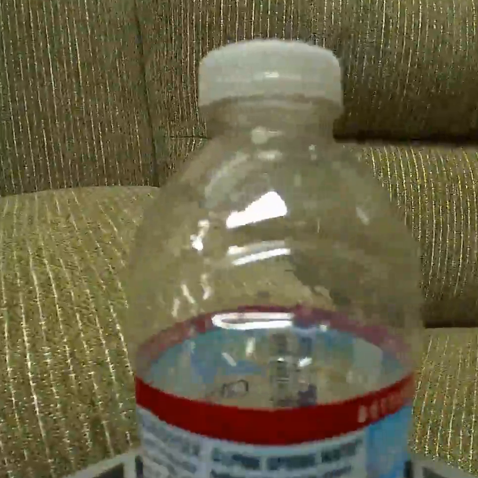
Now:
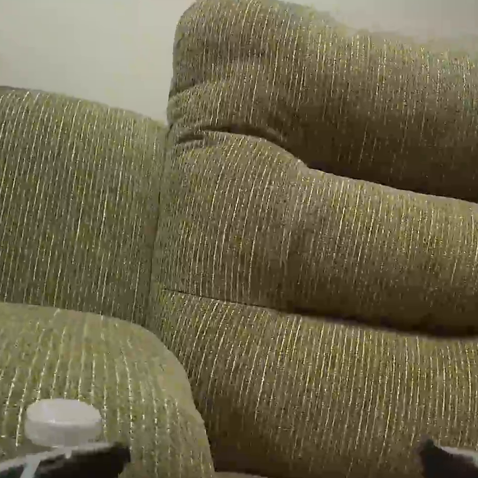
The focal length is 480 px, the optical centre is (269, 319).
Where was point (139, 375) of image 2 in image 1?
hidden
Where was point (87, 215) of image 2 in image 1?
[58, 60]
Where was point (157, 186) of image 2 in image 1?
[133, 7]
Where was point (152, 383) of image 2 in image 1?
hidden
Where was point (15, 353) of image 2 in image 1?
[91, 283]
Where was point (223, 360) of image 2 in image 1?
hidden
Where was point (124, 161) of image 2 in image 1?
out of view
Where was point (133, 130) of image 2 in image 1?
out of view
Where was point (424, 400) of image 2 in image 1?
out of view
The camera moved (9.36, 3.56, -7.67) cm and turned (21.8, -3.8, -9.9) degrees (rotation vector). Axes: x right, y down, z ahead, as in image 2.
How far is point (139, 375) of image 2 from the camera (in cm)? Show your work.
Same point in image 1: hidden, so can't triangulate
Depth by eye: about 33.3 cm
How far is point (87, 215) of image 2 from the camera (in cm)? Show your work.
Same point in image 1: (58, 60)
Lens distortion: too large to triangulate
Depth by eye: about 65.4 cm
